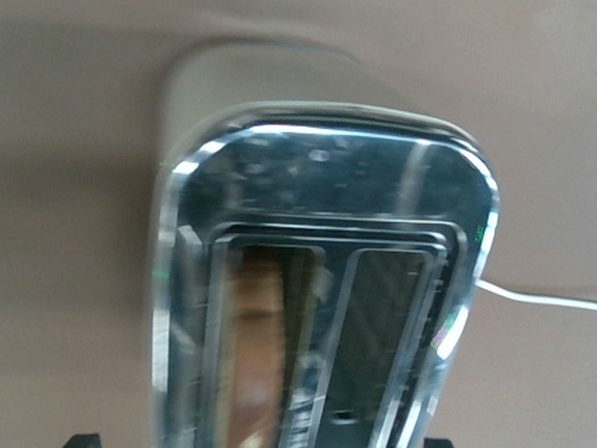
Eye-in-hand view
the bread near (254, 377) z-depth = 8.7 inches
estimated depth of the spot at (455, 84) = 16.2 inches
the spot at (319, 7) or the spot at (117, 282) farther away = The spot at (117, 282)
sensor-to-spot at (495, 198) distance = 9.4 inches
camera depth of the spot at (197, 325) = 9.4 inches
